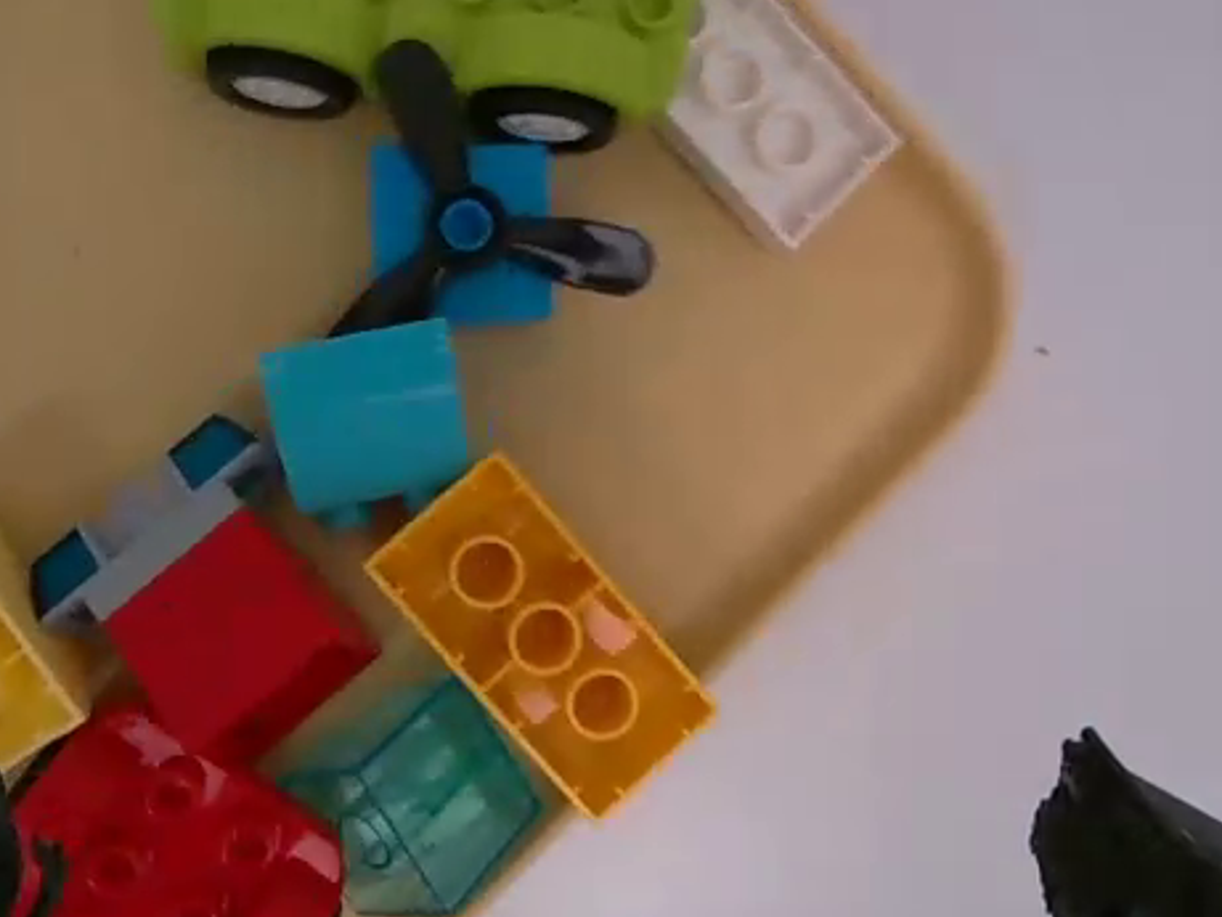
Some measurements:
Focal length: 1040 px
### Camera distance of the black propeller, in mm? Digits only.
179

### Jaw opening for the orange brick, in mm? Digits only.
32

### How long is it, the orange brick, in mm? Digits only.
64

